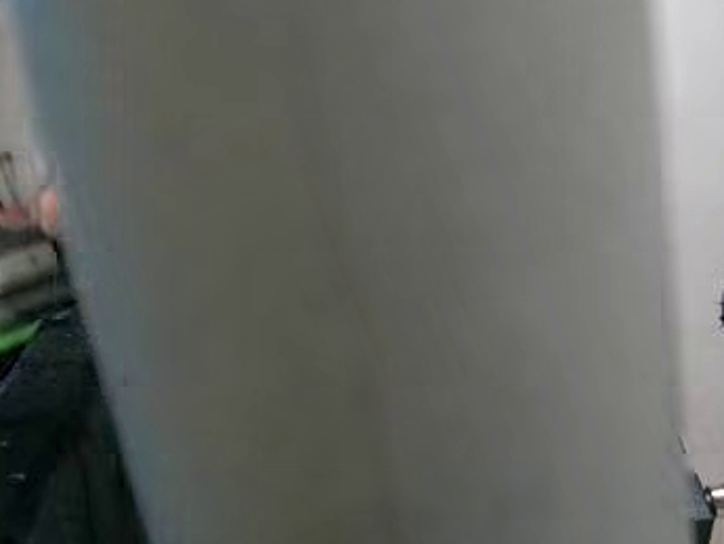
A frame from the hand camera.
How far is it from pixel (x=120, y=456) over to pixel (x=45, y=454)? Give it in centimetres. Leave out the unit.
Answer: 0.7
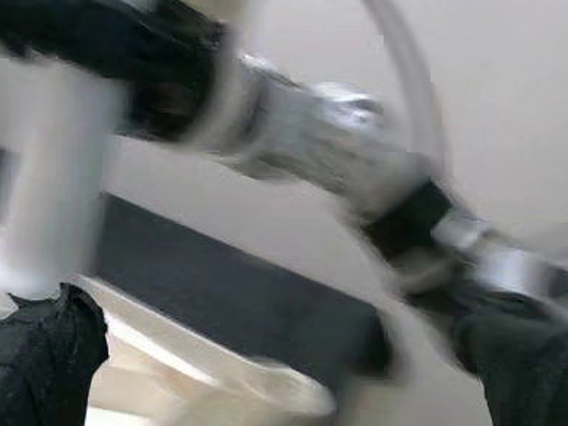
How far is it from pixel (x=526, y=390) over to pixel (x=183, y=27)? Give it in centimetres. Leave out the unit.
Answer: 21.3
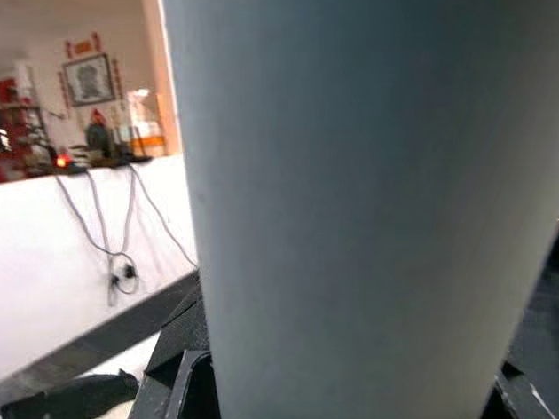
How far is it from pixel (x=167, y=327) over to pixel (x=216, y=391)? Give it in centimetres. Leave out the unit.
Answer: 2.1
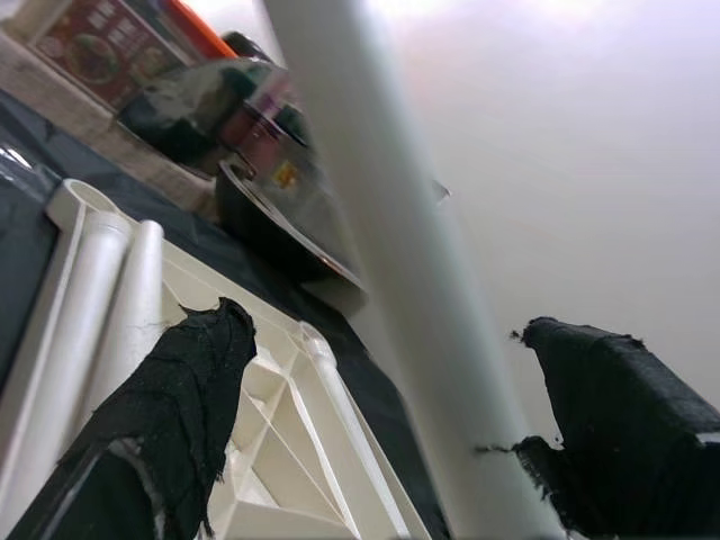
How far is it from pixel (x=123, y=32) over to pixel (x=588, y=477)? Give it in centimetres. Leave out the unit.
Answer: 115.6
